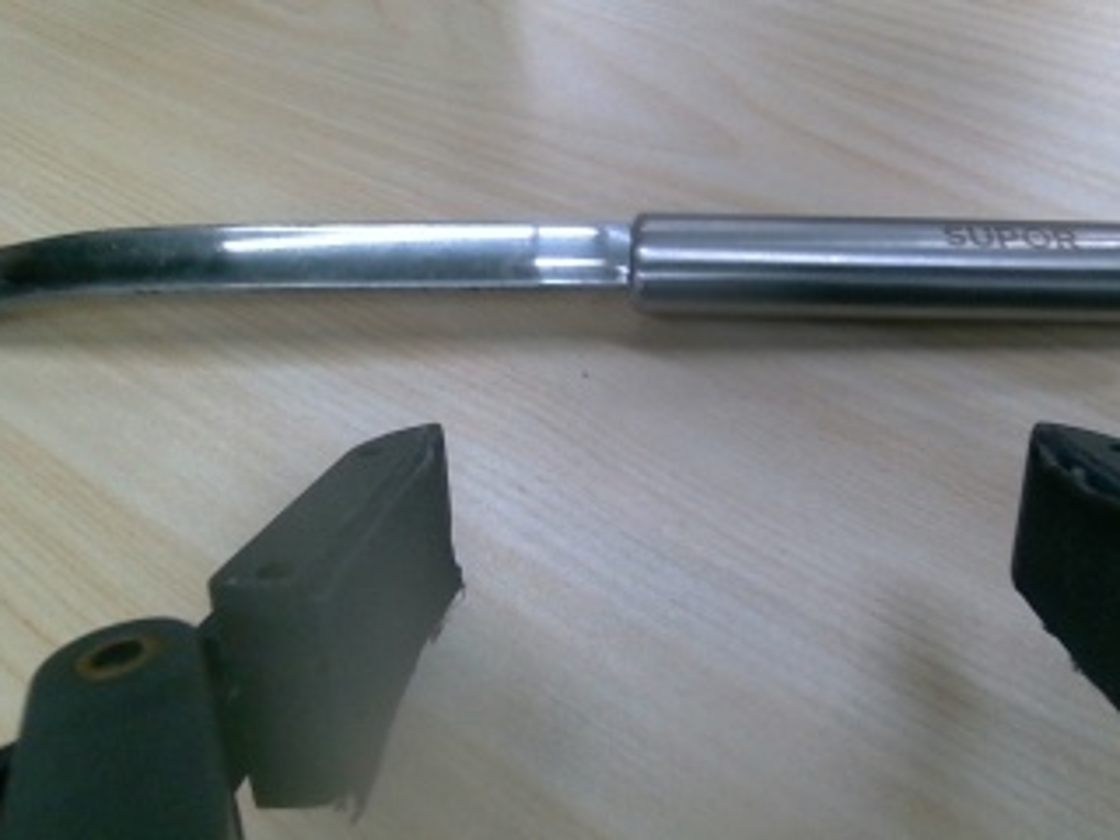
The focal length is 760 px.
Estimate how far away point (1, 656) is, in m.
0.122
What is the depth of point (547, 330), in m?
0.151
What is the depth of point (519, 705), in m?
0.117
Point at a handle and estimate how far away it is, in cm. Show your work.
Pixel: (950, 271)
Opposite edges: (902, 315), (903, 221)
Size in pixels = √((903 − 902)² + (315 − 221)²) = 94 px
Physical size ≈ 1.8 cm
Depth = focal length × physical size / size in pixels = 760 × 1.8 / 94 = 14.6 cm
